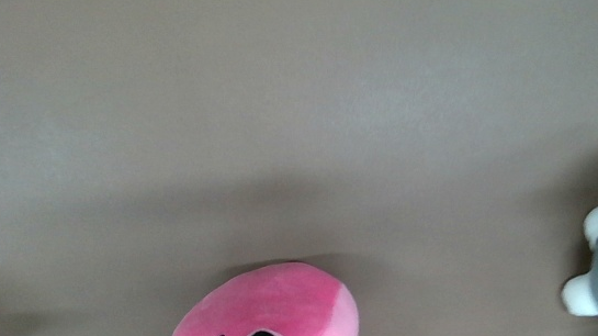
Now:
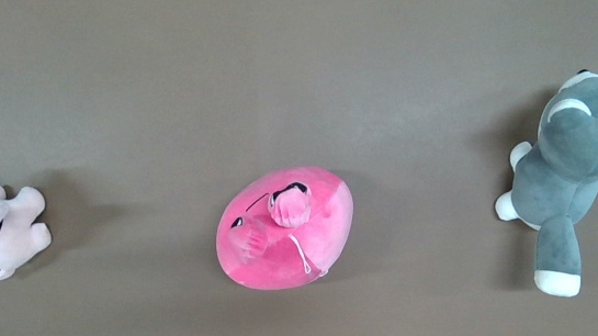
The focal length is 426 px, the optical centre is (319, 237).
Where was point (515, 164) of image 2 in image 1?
[595, 237]
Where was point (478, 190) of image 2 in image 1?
[539, 271]
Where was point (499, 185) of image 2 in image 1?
[569, 262]
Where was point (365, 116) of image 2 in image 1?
[371, 176]
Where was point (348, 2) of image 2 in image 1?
[337, 8]
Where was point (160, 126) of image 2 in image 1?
[81, 205]
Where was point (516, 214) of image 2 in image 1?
out of view
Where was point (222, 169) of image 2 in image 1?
[172, 259]
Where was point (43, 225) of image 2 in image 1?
out of view
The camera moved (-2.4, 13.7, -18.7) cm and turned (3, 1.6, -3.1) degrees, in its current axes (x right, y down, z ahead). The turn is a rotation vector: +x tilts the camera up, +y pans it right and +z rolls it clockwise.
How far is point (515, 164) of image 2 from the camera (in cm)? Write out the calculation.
Same point in image 1: (595, 237)
Lens distortion: small
Without the rotation = (595, 237) rotated by (-3, -1.6, 3.1) degrees = (578, 274)
Disparity in y = 274 - 164 = 110 px
Pixels from centre = 274 - 237 = 37 px
Depth = (focal length · move down - pixels from centre · move ahead) / disparity = (426 · 13.7 - 37 · (-18.7)) / 110 = (5836.2 - (-691.9)) / 110 = 6528.1 / 110 = 59.3 cm
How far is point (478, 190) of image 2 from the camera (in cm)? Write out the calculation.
Same point in image 1: (539, 271)
Lens distortion: small
Without the rotation = (539, 271) rotated by (-3, -1.6, 3.1) degrees = (523, 304)
Disparity in y = 304 - 190 = 114 px
Pixels from centre = 304 - 237 = 67 px
Depth = (focal length · move down - pixels from centre · move ahead) / disparity = (426 · 13.7 - 67 · (-18.7)) / 114 = (5836.2 - (-1252.9)) / 114 = 7089.1 / 114 = 62.2 cm
